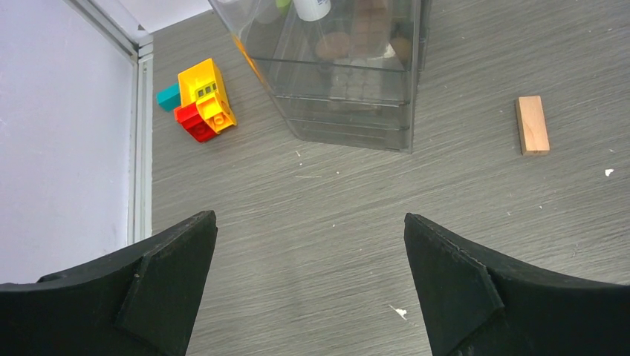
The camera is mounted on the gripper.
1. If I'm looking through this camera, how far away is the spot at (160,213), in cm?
48.5 centimetres from the camera.
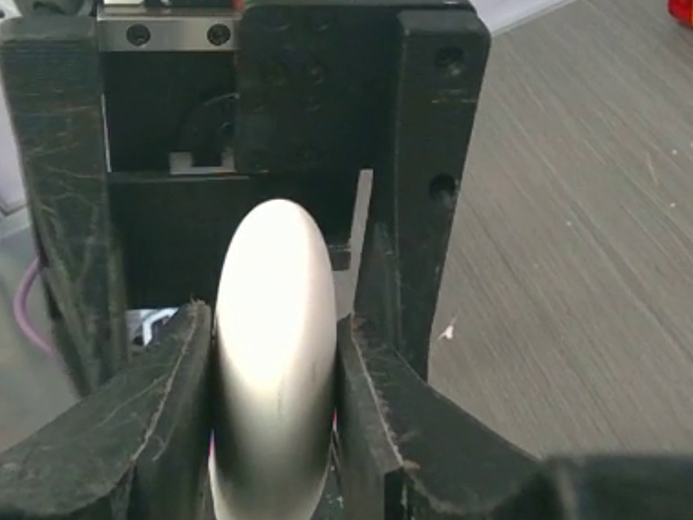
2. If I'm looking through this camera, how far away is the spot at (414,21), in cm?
18.5 centimetres from the camera.
